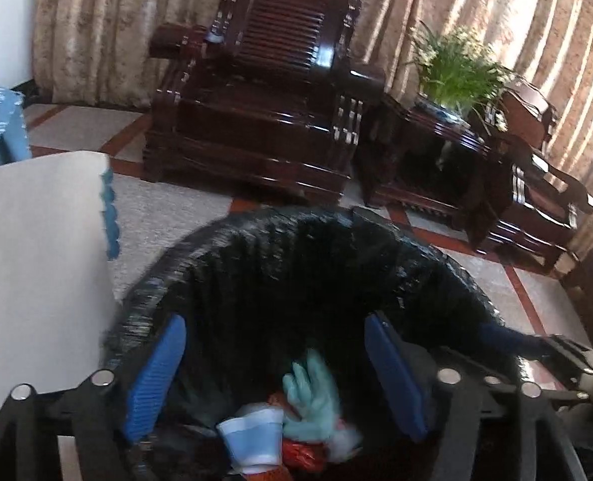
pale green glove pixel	[315, 399]
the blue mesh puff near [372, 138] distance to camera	no blue mesh puff visible
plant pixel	[460, 69]
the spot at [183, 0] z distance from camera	49.1in
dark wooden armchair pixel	[260, 104]
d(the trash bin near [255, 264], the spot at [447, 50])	50.4in
